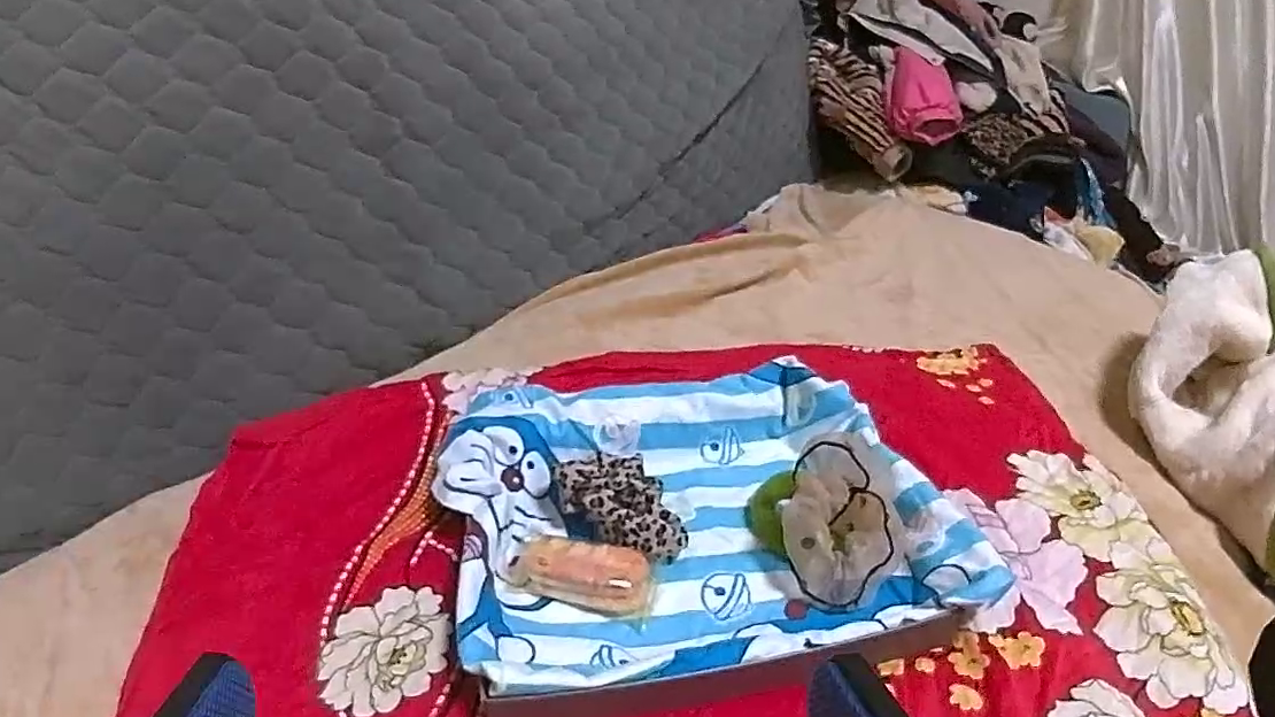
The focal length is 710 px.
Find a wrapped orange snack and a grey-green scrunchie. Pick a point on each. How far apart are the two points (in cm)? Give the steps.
Wrapped orange snack: pixel (590, 576), depth ≈ 43.8 cm
Grey-green scrunchie: pixel (837, 524), depth ≈ 44.0 cm
Difference in the image plane ≈ 16.8 cm
Depth difference = 44.0 − 43.8 = 0.2 cm
Distance = √(difference in the image plane² + depth difference²) = √(16.8² + 0.2²) = 16.8 cm
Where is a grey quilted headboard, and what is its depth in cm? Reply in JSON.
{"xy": [148, 133], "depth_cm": 51.9}
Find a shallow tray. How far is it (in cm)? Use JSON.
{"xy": [665, 691], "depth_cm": 37.4}
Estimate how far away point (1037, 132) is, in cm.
115.0
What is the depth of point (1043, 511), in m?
0.458
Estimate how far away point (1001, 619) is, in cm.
39.2
